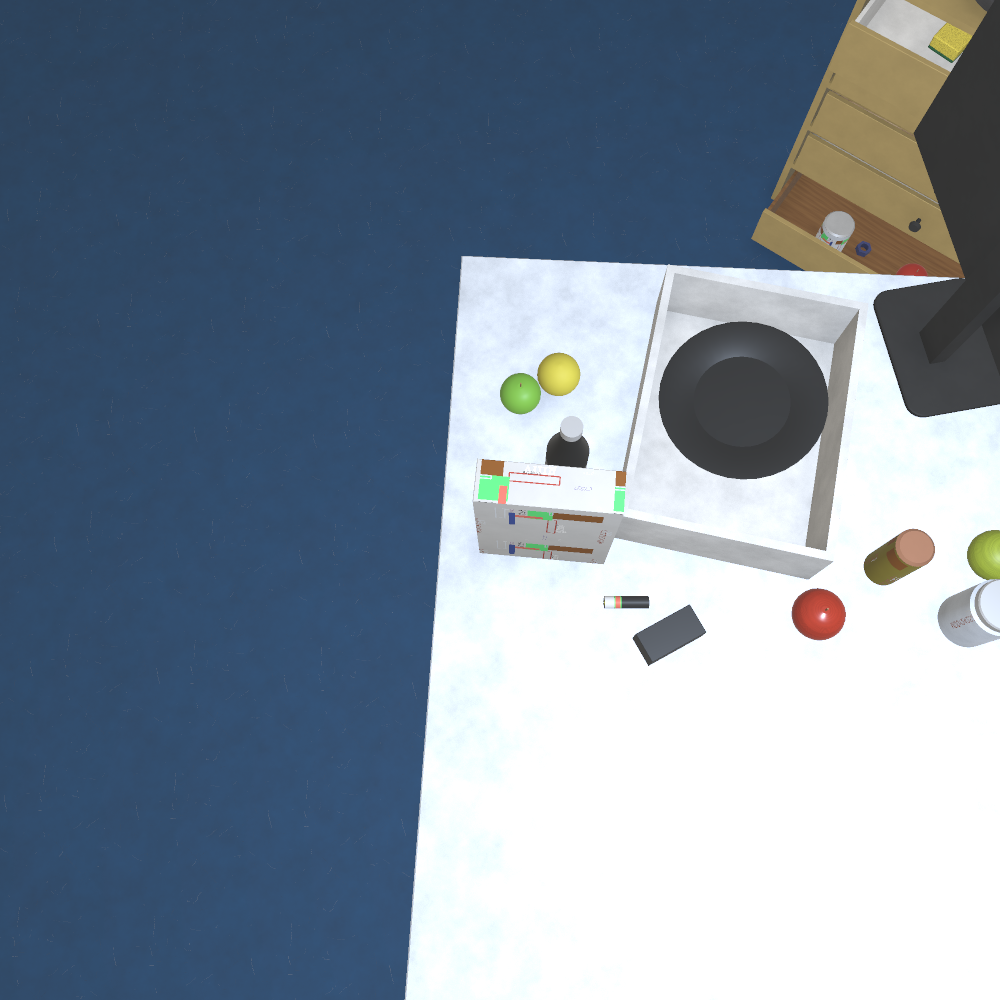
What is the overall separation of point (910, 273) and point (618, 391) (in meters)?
1.229

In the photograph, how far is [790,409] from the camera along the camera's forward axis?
141.8 centimetres

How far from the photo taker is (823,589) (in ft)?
4.556

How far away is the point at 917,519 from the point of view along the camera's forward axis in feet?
4.815

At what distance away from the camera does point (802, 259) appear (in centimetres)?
242.5

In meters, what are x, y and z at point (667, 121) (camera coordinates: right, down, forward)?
(0.448, -1.012, 2.607)

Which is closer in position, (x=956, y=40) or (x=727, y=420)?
(x=727, y=420)

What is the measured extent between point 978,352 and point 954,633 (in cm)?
46.1

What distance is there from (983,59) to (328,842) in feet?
6.061

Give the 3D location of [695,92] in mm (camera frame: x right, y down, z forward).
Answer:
(528, -1100, 2632)

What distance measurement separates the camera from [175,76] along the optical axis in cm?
266.8

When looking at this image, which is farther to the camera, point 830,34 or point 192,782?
point 830,34

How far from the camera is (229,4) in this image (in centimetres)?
273.5

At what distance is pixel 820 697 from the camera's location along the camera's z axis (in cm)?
139.4

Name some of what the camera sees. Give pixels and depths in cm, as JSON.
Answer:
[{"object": "can", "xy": [899, 557], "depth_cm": 132.0}, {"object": "box", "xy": [547, 510], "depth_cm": 120.6}]

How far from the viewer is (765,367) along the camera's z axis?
1.437 meters

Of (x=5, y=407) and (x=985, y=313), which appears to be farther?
(x=5, y=407)

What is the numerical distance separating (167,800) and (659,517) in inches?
54.18
